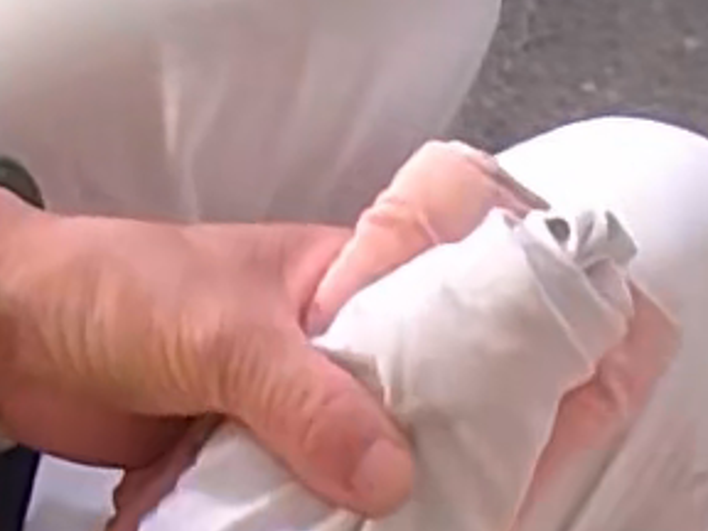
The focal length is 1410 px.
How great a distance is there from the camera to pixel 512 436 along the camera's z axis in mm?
308

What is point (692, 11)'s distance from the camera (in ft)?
3.072

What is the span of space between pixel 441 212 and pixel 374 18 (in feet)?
0.435

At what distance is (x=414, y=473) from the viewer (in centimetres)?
31.2

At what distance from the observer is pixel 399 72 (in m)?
0.444

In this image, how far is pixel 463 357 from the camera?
30.5 cm

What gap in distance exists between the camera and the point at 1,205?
0.349 metres

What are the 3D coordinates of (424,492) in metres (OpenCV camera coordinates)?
(0.016, 0.051, 0.312)

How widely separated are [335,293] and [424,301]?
0.104 feet

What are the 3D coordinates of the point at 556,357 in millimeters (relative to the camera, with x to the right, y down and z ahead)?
(44, 20, 304)

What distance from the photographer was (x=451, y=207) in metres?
0.327

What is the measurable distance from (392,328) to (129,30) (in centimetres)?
17.1

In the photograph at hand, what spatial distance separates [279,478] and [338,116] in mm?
175

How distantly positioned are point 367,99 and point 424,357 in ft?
0.535

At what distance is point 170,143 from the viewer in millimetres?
428

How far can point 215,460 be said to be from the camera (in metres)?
0.319

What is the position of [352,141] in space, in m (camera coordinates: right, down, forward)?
(0.000, -0.041, 0.464)

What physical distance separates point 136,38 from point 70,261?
0.122m
